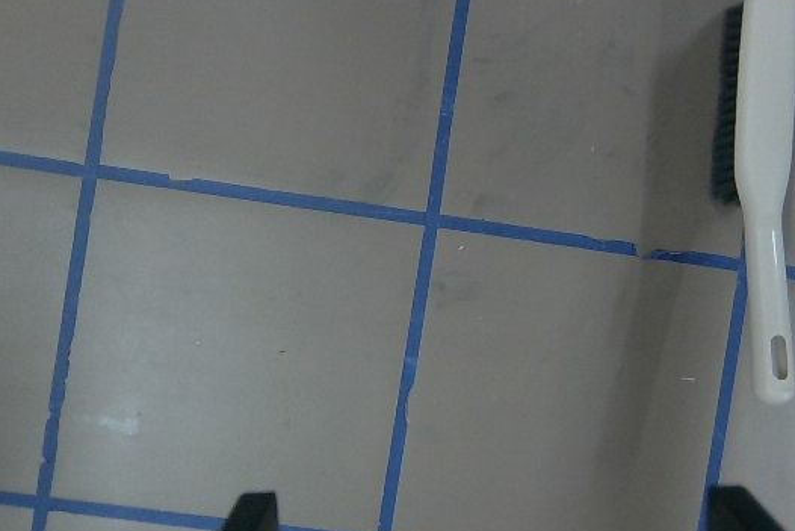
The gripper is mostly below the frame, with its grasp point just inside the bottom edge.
Q1. left or right of the jaws: the handle at 771,338
A1. right

Q2. The handle at 771,338 is how far from the camera in cm? Digits only.
A2. 45.3

